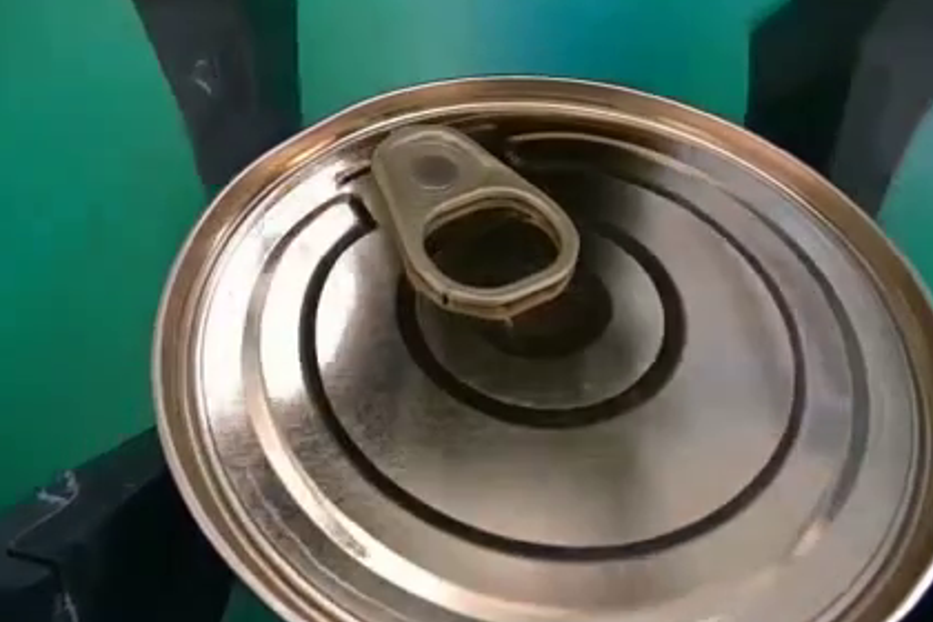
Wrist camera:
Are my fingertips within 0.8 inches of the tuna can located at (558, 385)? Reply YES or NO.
NO.

